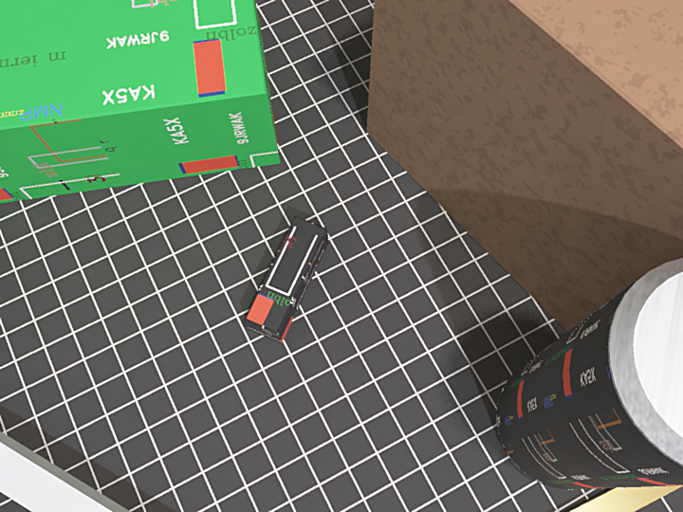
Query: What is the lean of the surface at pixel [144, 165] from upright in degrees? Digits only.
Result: 0
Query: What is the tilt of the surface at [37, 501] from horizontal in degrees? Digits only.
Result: 0
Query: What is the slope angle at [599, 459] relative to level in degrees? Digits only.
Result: 90
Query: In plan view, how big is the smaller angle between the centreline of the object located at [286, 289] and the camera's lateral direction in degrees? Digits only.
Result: 67
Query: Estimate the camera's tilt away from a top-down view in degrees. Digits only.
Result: 20
